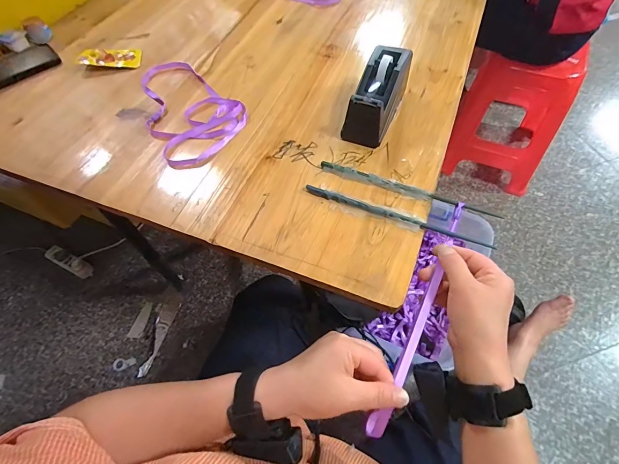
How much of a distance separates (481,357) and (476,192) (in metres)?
1.182

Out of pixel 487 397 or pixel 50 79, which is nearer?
pixel 487 397

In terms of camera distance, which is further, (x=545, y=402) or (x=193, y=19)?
(x=545, y=402)

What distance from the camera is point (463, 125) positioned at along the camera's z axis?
1244 millimetres

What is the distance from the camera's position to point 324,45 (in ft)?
2.096

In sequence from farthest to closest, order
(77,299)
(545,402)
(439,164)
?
(77,299)
(545,402)
(439,164)

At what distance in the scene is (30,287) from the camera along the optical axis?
1291 millimetres

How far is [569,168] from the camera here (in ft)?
4.629

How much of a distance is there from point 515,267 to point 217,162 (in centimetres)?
112.4

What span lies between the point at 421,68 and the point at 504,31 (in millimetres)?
616

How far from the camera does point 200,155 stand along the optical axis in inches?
19.10

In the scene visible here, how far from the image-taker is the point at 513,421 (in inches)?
11.95

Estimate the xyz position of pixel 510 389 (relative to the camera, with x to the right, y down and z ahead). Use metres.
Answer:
(0.185, 0.146, 0.310)

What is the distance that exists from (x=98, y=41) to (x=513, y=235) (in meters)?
1.364

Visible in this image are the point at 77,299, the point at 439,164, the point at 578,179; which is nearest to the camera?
the point at 439,164

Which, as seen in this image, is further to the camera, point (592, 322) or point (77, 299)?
point (77, 299)

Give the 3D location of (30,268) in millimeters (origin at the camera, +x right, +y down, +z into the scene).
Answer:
(-1101, 145, 1329)

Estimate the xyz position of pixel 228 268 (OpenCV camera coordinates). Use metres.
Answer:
(-0.289, 0.130, 1.205)

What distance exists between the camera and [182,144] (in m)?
0.499

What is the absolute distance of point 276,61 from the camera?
616 millimetres

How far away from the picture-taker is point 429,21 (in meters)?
0.672

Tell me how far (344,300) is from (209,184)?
0.396m

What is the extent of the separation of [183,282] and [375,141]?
3.167ft
